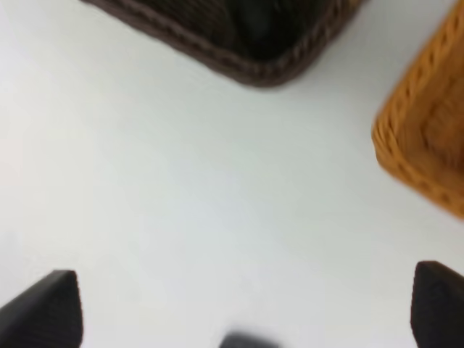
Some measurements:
### what's the side-to-side gap from the fingers to the orange basket at <423, 141>
125mm right

### Tell me how much farther the gripper must advance to line up with the orange basket at <423, 141>.
180mm

